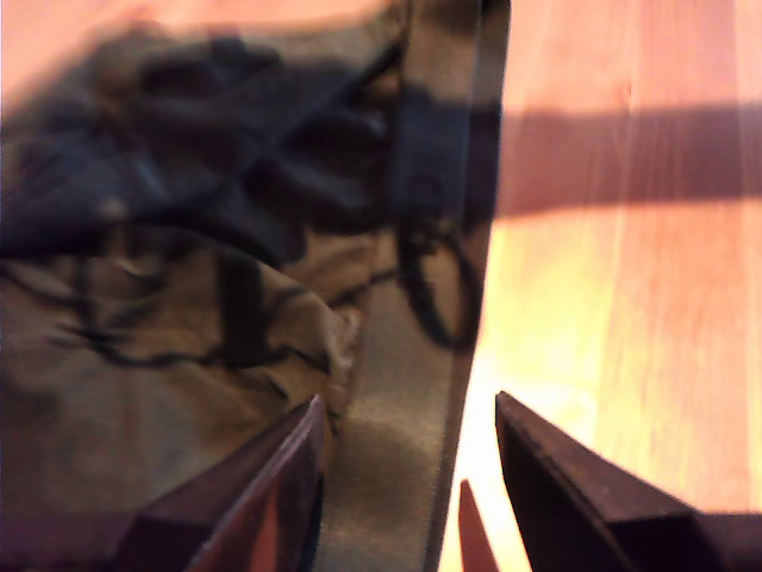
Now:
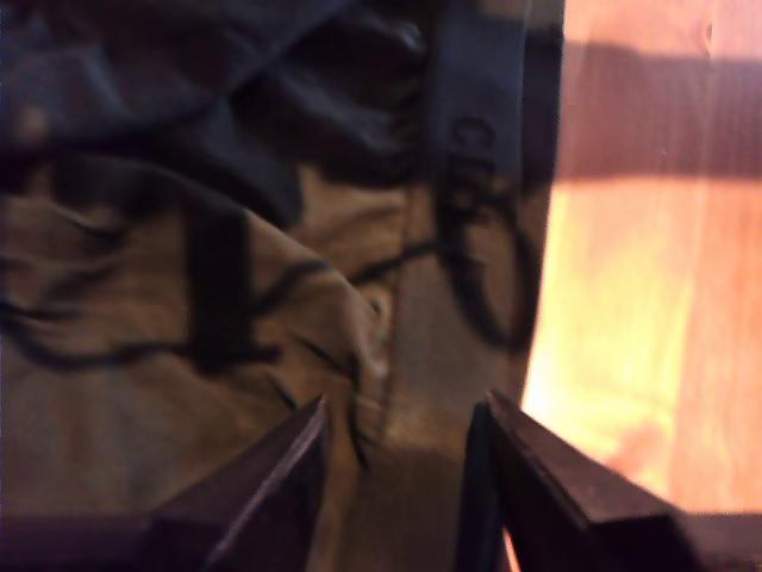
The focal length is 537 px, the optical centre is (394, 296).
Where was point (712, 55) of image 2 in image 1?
[632, 106]
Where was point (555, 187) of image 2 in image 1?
[494, 223]
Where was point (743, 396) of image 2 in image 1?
[658, 376]
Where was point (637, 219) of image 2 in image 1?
[564, 242]
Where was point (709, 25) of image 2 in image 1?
[629, 83]
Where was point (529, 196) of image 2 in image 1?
[470, 230]
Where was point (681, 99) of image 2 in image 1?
[603, 145]
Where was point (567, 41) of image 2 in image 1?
[505, 110]
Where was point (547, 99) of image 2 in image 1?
[486, 156]
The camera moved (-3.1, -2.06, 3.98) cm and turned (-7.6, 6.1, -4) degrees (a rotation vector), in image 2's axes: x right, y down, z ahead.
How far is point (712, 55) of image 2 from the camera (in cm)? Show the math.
In image 1: (632, 106)
Lens distortion: small
Without the rotation = (632, 106) rotated by (7.6, -6.1, 4) degrees = (592, 47)
Parallax in x = 592 − 712 = -120 px
Pixels from centre = 592 − 394 = 198 px
Depth = (focal length × move right − pixels from centre × move ahead) ÷ parallax = (537 × (-3.1) − 198 × 3.98) ÷ (-120) = (-1664.7 − 788.04) ÷ (-120) = -2452.74 ÷ (-120) = 20.4 cm
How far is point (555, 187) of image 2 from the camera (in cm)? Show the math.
In image 1: (494, 223)
Lens distortion: small
Without the rotation = (494, 223) rotated by (7.6, -6.1, 4) degrees = (445, 156)
Parallax in x = 445 − 555 = -110 px
Pixels from centre = 445 − 394 = 51 px
Depth = (focal length × move right − pixels from centre × move ahead) ÷ parallax = (537 × (-3.1) − 51 × 3.98) ÷ (-110) = (-1664.7 − 202.98) ÷ (-110) = -1867.68 ÷ (-110) = 17.0 cm
